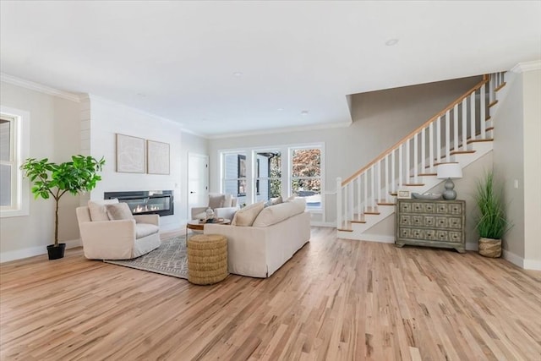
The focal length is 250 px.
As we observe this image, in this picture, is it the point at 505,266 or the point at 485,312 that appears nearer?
the point at 485,312

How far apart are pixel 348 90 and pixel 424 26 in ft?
5.67

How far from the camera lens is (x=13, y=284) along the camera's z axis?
2.79 meters

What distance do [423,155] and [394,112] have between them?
176cm

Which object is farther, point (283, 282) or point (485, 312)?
point (283, 282)

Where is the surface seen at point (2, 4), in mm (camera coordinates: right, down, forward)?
(-2325, -1523, 2162)

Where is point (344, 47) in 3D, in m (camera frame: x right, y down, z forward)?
(0.85, -1.52, 2.86)

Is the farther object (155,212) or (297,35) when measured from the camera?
(155,212)

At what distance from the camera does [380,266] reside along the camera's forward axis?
10.9 feet

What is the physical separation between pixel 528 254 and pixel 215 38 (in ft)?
15.3

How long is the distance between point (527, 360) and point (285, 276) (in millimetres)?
2029

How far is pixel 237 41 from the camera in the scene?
8.89 feet

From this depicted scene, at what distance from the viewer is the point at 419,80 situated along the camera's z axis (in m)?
3.84

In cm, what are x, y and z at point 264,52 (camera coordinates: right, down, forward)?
(-8, -152, 296)

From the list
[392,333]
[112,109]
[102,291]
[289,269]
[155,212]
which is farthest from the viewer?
[155,212]

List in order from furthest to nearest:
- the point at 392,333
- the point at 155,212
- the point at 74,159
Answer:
the point at 155,212 > the point at 74,159 > the point at 392,333

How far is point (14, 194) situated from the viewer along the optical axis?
12.5ft

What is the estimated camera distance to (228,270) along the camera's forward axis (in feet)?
10.1

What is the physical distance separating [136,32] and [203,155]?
17.0 feet

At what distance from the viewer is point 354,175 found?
506 centimetres

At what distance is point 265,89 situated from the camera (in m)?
4.09

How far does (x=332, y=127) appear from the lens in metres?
6.47

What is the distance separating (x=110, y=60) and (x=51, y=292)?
2.74 m
